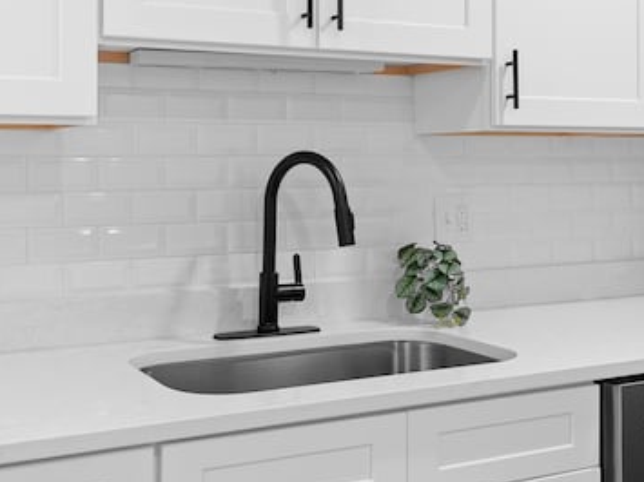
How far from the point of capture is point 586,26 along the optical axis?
2.31 metres

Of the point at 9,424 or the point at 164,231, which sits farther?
the point at 164,231

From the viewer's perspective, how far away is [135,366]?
6.21 ft

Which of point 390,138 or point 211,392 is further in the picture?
point 390,138

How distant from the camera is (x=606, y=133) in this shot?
7.97ft

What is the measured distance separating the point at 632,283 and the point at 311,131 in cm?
121

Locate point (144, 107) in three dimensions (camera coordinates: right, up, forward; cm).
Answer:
(-42, 31, 208)

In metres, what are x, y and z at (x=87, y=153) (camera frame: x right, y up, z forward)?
(-0.54, 0.20, 2.02)

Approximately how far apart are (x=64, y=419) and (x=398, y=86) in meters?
1.37

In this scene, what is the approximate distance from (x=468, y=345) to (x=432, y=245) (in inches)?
16.8

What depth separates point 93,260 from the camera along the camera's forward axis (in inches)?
80.4

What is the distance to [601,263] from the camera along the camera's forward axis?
280 cm

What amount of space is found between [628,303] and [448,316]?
76cm

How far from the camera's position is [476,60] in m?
2.16

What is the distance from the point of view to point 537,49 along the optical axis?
2.23 meters

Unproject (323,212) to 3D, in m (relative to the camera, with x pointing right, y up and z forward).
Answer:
(0.00, 0.07, 2.32)

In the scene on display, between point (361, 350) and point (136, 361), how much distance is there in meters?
0.58

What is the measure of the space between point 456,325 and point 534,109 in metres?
0.57

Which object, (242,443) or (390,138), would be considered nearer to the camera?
(242,443)

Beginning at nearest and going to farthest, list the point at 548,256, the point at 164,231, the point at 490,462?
1. the point at 490,462
2. the point at 164,231
3. the point at 548,256

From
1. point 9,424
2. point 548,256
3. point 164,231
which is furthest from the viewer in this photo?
point 548,256

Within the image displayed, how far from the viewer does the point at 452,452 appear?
1724 mm

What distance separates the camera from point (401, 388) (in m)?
1.66
